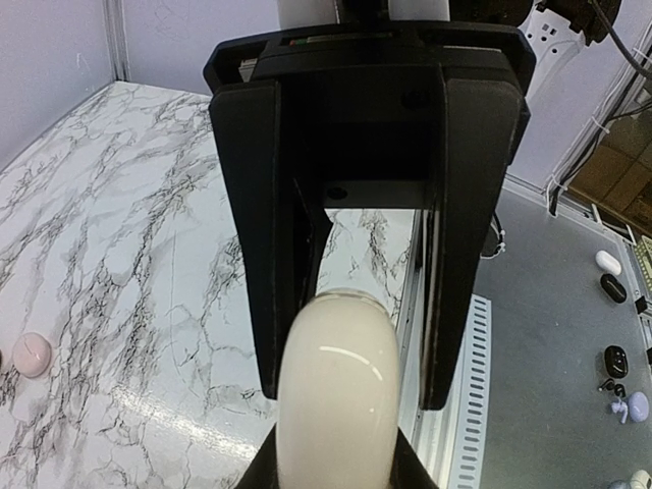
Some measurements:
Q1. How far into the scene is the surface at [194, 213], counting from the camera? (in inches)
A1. 16.8 inches

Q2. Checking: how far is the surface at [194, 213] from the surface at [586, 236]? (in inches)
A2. 28.2 inches

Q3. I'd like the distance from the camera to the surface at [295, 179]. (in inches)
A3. 3.7 inches

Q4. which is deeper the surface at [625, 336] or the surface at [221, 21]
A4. The surface at [221, 21]

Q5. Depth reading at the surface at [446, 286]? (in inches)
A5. 2.8 inches

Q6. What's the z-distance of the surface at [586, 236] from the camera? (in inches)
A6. 22.5 inches

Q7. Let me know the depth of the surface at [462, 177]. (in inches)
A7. 2.8 inches

